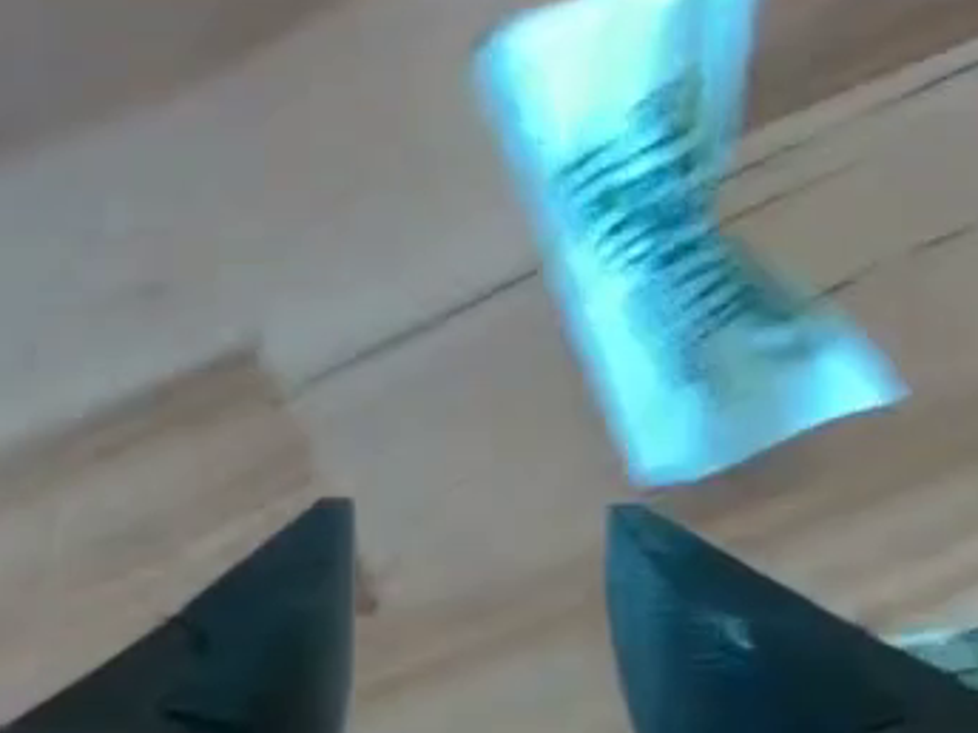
**Looking down the gripper's axis, how far ahead of the tips is the sachet at pixel 678,217 (inches)? Format: JSON**
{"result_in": 0.9}

**How much should the claw move across and up or down to aim at the sachet at pixel 678,217 (inches)? Format: JSON Positive means right and down.**
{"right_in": 1.0, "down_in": -1.4}

